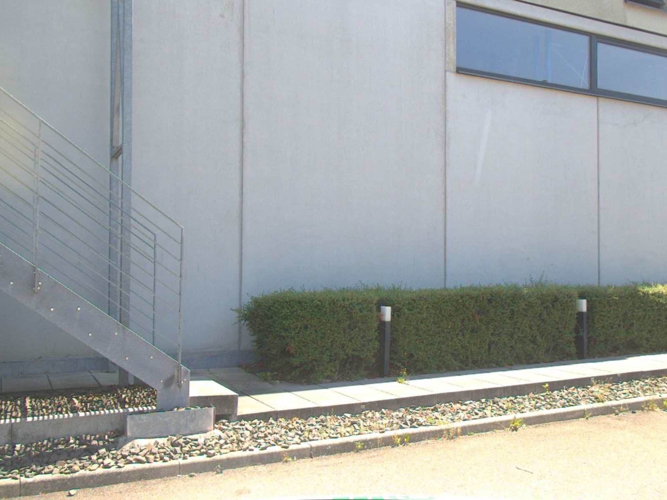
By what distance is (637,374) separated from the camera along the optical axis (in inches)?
293

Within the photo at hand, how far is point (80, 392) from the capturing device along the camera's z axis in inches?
231

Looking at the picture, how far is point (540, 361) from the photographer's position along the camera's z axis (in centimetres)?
826

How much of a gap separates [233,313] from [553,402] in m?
3.60

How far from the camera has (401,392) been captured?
20.6ft

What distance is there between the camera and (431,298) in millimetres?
7461

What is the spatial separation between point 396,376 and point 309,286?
1672 mm

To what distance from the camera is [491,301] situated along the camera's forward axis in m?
7.86

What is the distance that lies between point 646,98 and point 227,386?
10533 millimetres

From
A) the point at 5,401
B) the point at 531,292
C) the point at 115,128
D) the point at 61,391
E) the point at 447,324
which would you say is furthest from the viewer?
the point at 531,292

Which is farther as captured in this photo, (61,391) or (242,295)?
(242,295)

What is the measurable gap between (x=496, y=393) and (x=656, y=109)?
6.75 meters

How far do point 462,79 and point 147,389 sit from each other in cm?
593

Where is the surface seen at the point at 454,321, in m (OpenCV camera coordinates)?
(1.38, 0.78, 7.62)

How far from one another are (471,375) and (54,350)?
4367mm

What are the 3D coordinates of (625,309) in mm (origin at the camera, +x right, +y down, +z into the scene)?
(3846, 752, 8794)

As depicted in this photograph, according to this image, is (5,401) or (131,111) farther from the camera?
(131,111)

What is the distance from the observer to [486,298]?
780cm

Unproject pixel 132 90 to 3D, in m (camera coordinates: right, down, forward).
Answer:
(-2.09, -1.58, 7.03)

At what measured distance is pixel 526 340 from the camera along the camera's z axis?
8.13 meters

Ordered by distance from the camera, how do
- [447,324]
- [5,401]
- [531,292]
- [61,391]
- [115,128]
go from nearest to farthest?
1. [5,401]
2. [61,391]
3. [115,128]
4. [447,324]
5. [531,292]

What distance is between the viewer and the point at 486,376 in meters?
7.28

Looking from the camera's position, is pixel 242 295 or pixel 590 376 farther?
pixel 242 295
